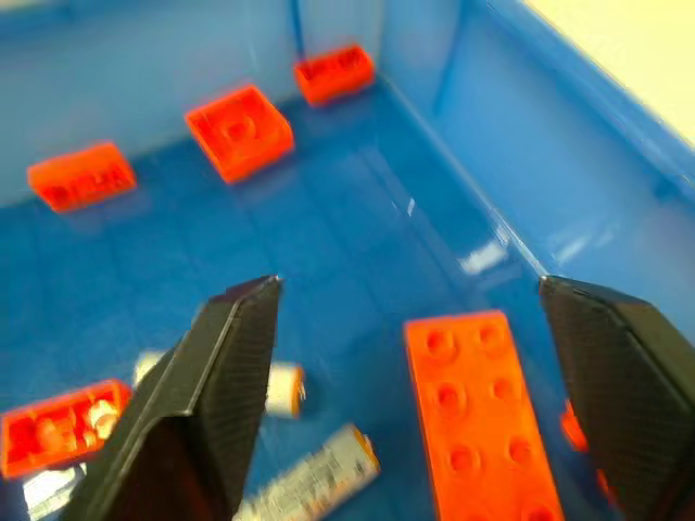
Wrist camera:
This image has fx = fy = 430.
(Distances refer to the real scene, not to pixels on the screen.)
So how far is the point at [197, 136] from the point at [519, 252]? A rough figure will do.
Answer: 13 cm
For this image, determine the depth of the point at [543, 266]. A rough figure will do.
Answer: 15 cm
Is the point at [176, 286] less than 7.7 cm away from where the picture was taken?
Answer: nope
